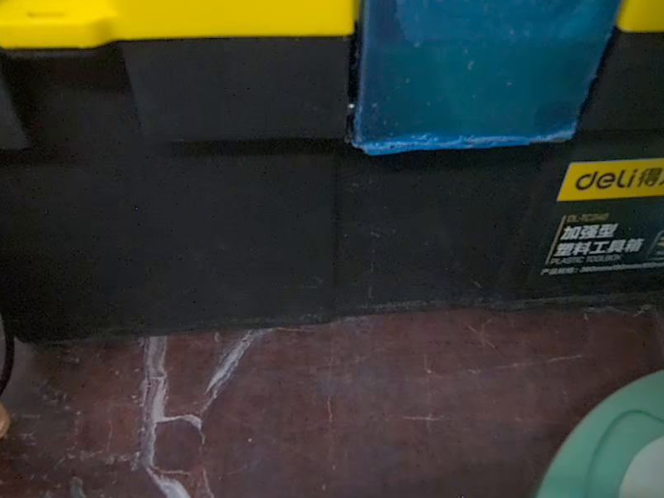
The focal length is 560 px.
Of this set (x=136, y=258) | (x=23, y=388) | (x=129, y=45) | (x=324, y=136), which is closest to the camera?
(x=129, y=45)

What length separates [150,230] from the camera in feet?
0.615

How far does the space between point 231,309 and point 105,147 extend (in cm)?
8.3

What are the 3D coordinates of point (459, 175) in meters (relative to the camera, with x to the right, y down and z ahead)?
(0.043, -0.023, 0.188)

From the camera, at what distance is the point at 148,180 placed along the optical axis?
172 mm

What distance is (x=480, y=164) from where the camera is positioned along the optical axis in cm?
18.4

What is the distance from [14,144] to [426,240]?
13.4cm

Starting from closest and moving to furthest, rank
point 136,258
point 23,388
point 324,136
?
point 324,136 < point 136,258 < point 23,388

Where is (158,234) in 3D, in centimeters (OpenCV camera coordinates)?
(-5.8, -0.4, 19.0)

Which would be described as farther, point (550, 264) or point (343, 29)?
point (550, 264)

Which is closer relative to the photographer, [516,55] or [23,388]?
[516,55]

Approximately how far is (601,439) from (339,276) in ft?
0.350

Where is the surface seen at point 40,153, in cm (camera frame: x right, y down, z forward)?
(-8.2, -2.4, 16.0)

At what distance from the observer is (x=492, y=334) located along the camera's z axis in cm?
24.1

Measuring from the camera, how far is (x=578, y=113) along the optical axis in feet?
0.515

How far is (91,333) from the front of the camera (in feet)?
0.735

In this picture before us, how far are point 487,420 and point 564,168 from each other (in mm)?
93

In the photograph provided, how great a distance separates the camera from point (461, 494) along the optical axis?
0.194m

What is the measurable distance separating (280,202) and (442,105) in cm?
6.2

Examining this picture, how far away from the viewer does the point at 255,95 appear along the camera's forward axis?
14.5cm

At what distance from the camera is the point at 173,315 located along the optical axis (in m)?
0.223
